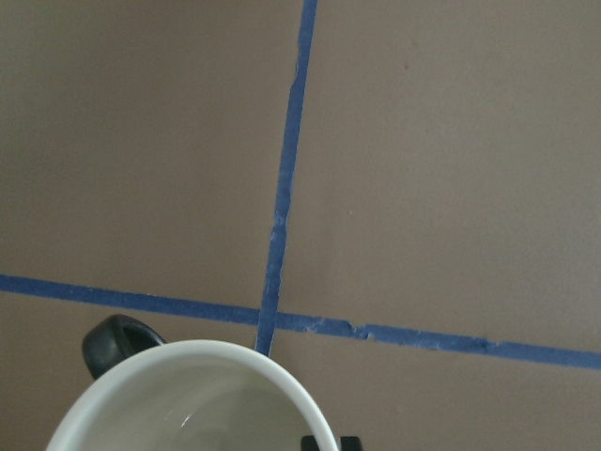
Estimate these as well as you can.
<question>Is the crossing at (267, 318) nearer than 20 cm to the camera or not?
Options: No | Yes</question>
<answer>No</answer>
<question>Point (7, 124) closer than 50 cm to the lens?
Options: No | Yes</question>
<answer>Yes</answer>
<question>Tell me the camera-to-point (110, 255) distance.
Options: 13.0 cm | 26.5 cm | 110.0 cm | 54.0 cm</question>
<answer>26.5 cm</answer>
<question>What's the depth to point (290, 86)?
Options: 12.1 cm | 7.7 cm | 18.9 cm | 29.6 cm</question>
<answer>29.6 cm</answer>
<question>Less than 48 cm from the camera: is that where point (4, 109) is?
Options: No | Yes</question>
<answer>Yes</answer>
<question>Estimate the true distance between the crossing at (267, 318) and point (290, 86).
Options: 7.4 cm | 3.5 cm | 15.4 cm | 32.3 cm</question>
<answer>15.4 cm</answer>
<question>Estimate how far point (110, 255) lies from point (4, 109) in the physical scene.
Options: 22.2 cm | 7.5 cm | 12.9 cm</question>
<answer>12.9 cm</answer>
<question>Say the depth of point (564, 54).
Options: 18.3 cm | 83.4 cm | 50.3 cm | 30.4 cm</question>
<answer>30.4 cm</answer>
